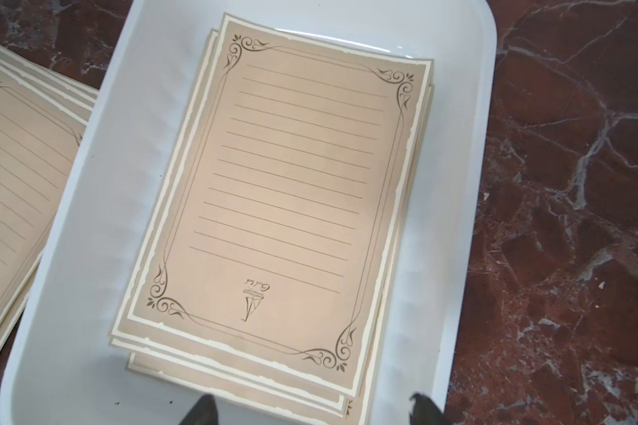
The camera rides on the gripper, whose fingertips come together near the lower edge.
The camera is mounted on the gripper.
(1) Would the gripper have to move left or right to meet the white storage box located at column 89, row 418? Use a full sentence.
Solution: To center on the white storage box located at column 89, row 418, the arm must translate left.
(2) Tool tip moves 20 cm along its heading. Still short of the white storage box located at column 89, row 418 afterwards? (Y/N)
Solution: N
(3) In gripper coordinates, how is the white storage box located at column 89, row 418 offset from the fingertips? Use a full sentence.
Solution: It's 15.5 cm to the left, 13.3 cm down and 8.8 cm forward in the gripper's frame.
